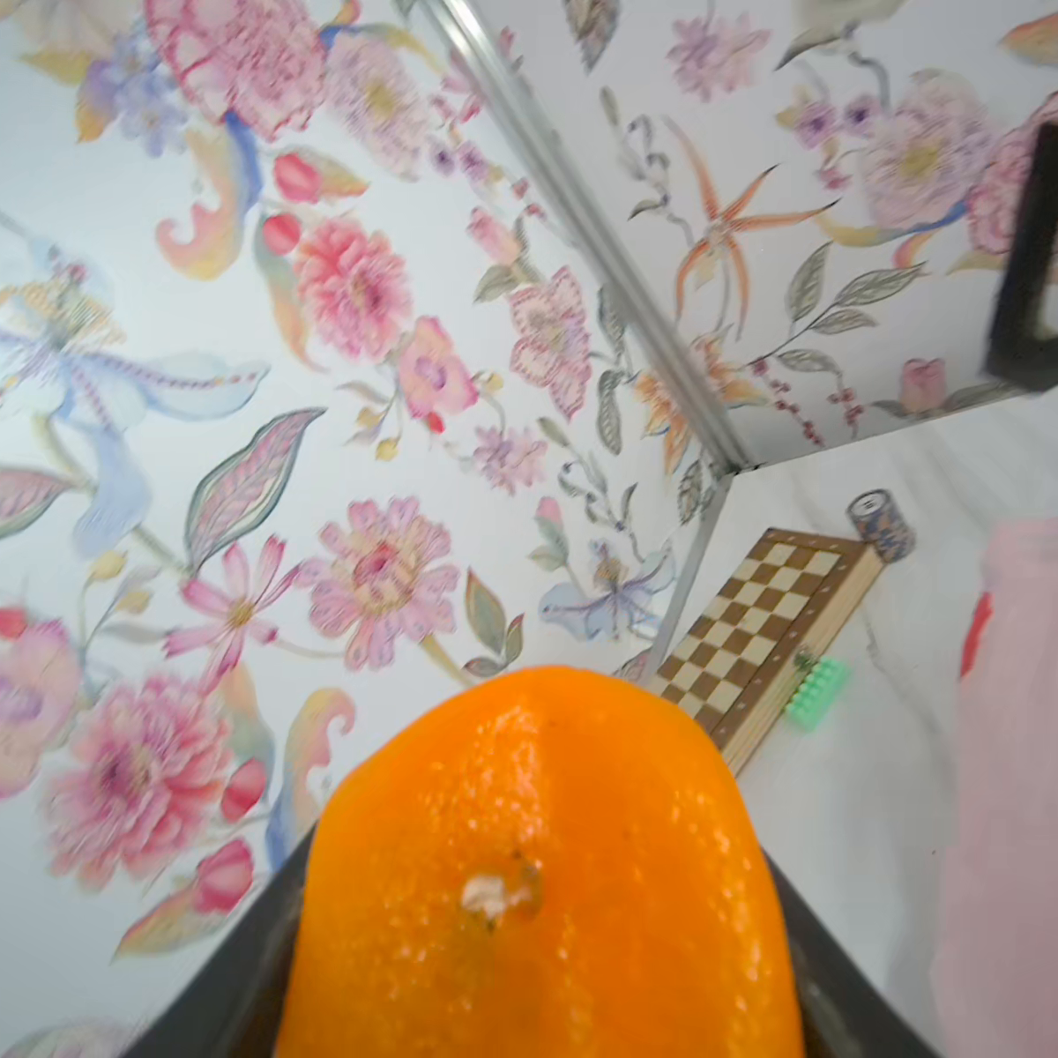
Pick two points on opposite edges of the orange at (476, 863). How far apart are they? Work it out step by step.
True size ~ 5.2 cm
Edges: (309, 863), (765, 863)
Size in the image = 765 - 309 = 456 px
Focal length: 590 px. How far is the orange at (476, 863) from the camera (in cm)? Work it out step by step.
Depth = focal length * true size / size in the image = 590 * 5.2 / 456 = 6.7 cm
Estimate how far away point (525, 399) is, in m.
0.672
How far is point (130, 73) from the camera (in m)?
0.462
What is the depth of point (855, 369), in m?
0.720
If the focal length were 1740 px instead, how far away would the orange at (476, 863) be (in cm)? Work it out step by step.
Depth = focal length * true size / size in the image = 1740 * 5.2 / 456 = 19.8 cm
